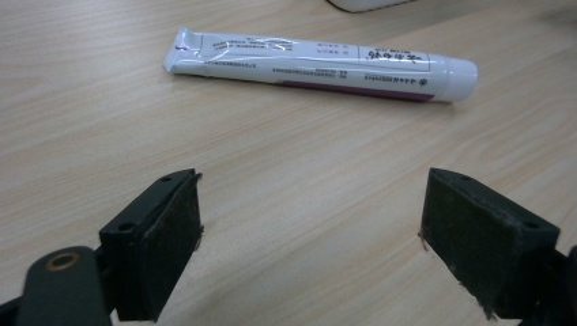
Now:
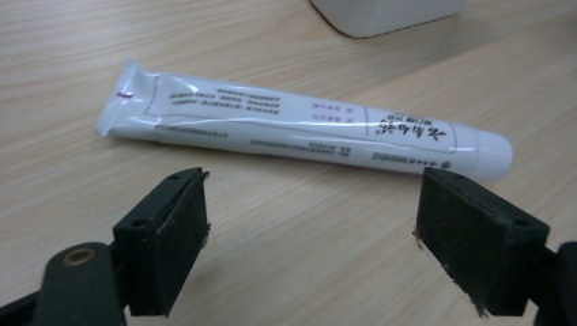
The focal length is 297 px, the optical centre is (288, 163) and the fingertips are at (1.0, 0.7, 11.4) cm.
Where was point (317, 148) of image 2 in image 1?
[322, 72]
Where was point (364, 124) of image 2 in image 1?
[356, 54]
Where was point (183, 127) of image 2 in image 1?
[223, 61]
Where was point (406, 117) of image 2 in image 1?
[389, 49]
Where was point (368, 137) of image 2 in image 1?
[360, 63]
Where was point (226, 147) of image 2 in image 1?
[255, 77]
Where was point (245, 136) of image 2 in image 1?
[268, 66]
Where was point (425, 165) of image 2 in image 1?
[406, 83]
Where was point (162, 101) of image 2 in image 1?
[208, 48]
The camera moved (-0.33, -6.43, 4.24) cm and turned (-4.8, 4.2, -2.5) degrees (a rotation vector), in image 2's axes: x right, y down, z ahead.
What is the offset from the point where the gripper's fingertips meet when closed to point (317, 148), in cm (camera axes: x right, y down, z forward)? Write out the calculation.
Same point in image 1: (322, 72)
Lens distortion: small
With the camera's turn undone = (322, 72) rotated by (4.8, -4.2, 2.5) degrees = (305, 46)
Disparity in y = 46 - 148 = -102 px
Pixels from centre = 46 - 163 = -117 px
Depth = (focal length · move down - pixels from centre · move ahead) / disparity = (297 · (-6.43) - (-117) · 4.24) / (-102) = (-1909.71 - (-496.08)) / (-102) = -1413.63 / (-102) = 13.9 cm
Right of the camera = (x - centre x) · depth / focal length = (317 - 288) · 13.9 / 297 = 1.4 cm
Down from the camera = (y - centre y) · depth / focal length = (148 - 163) · 13.9 / 297 = -0.7 cm
Offset = (right, down, depth) - fingertips = (1.4, -0.7, 13.9) - (1.0, 0.7, 11.4) = (0.4, -1.4, 2.5) cm
If I closed now, would that point be between the fingertips? no
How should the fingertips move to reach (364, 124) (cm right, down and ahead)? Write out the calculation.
Same point in image 1: (356, 54)
Lens distortion: small
With the camera's turn undone = (356, 54) rotated by (4.8, -4.2, 2.5) degrees = (341, 29)
Disparity in y = 29 - 124 = -95 px
Pixels from centre = 29 - 163 = -134 px
Depth = (focal length · move down - pixels from centre · move ahead) / disparity = (297 · (-6.43) - (-134) · 4.24) / (-95) = (-1909.71 - (-568.16)) / (-95) = -1341.55 / (-95) = 14.1 cm
Right of the camera = (x - centre x) · depth / focal length = (364 - 288) · 14.1 / 297 = 3.6 cm
Down from the camera = (y - centre y) · depth / focal length = (124 - 163) · 14.1 / 297 = -1.9 cm
Offset = (right, down, depth) - fingertips = (3.6, -1.9, 14.1) - (1.0, 0.7, 11.4) = (2.6, -2.6, 2.7) cm
If I closed now, would that point be between the fingertips? no
